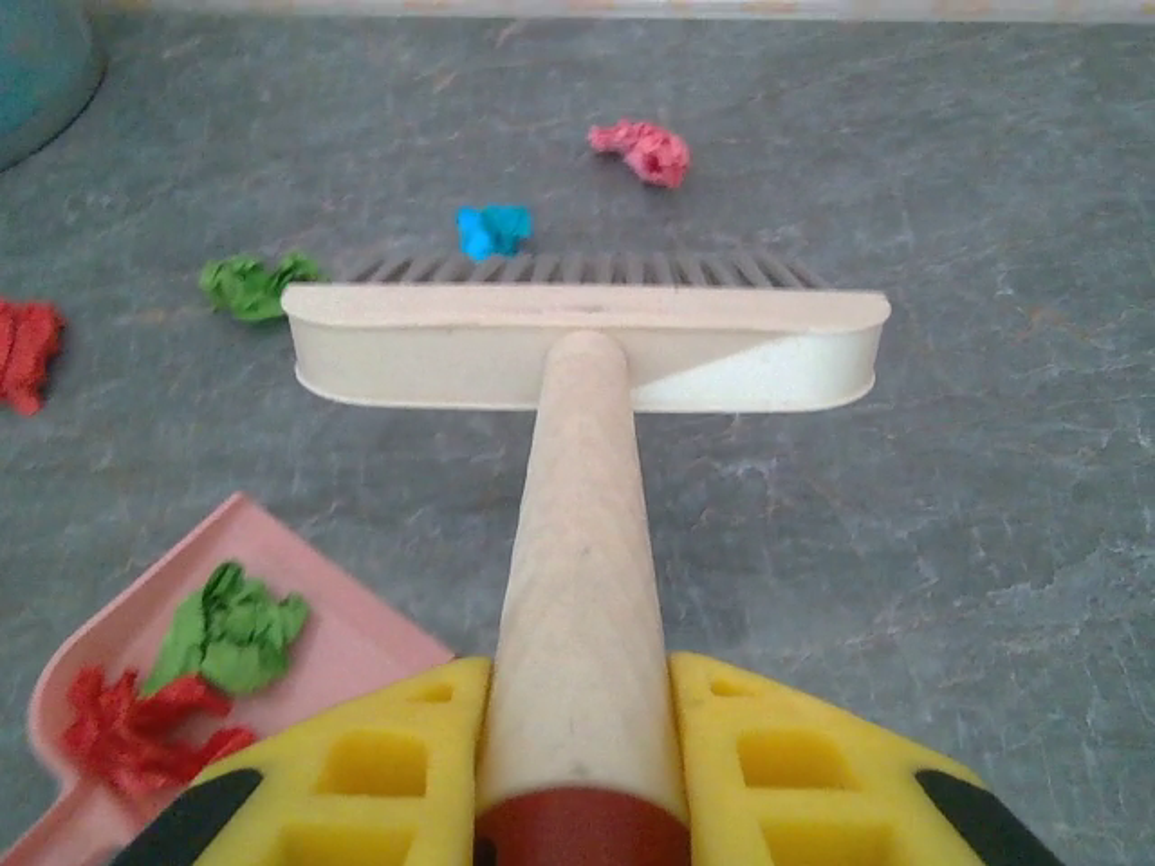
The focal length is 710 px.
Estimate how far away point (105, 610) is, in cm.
31.5
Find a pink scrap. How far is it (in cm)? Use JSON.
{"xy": [643, 150], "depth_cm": 42.6}
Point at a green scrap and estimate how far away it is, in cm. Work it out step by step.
Pixel: (228, 626)
Opposite edges: (172, 620), (286, 672)
Apparent size = sqrt((286 - 172)^2 + (672 - 620)^2) = 125 px
True size: about 5.6 cm
Depth = focal length * true size / apparent size = 710 * 5.6 / 125 = 31.8 cm
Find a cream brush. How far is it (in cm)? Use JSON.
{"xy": [589, 343], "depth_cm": 16.2}
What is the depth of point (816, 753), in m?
0.072
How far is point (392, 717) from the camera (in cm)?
7.6
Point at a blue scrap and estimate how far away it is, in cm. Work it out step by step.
Pixel: (489, 231)
Opposite edges: (459, 233), (531, 233)
Apparent size = 531 - 459 = 72 px
True size: about 4.2 cm
Depth = focal length * true size / apparent size = 710 * 4.2 / 72 = 41.4 cm
